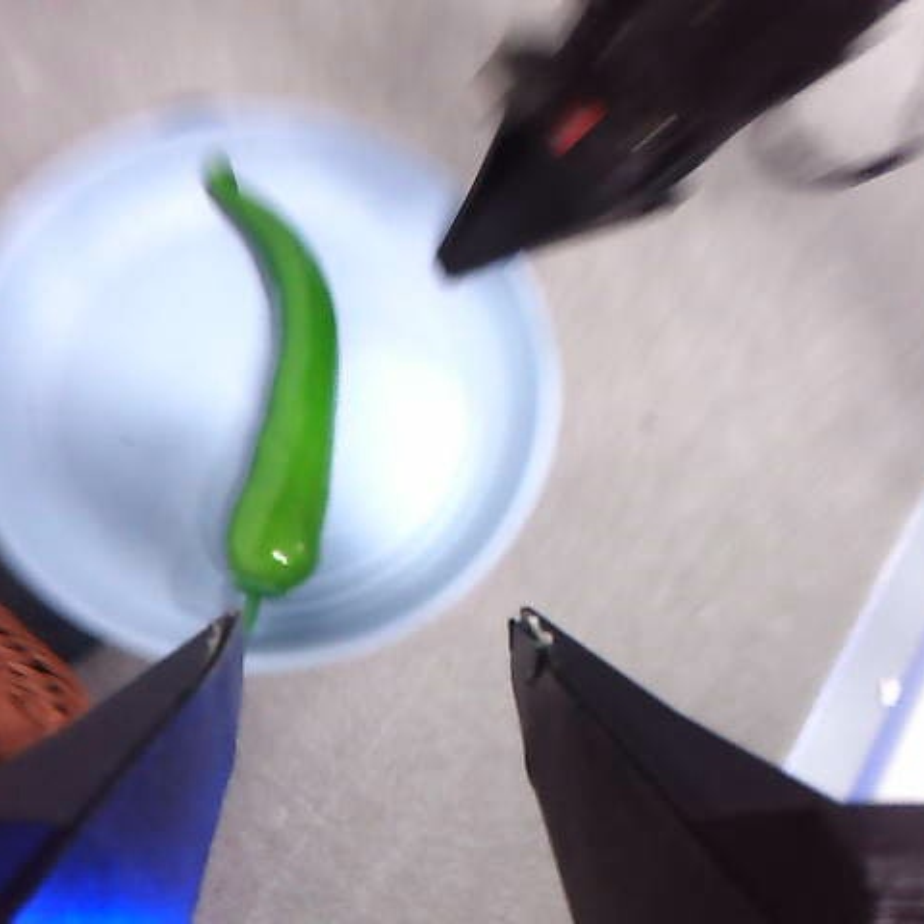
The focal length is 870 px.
Is the plate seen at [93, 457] right of the gripper or left of it? Answer in a sentence. Answer: The plate is positioned to the gripper's left.
how far forward along the gripper's pointing direction is the plate relative to the finger tips
Give it in cm. Round it. Answer in a sentence. Answer: Counting only the direction the gripper points, the plate is ahead of the jaw tips by 24 centimeters.
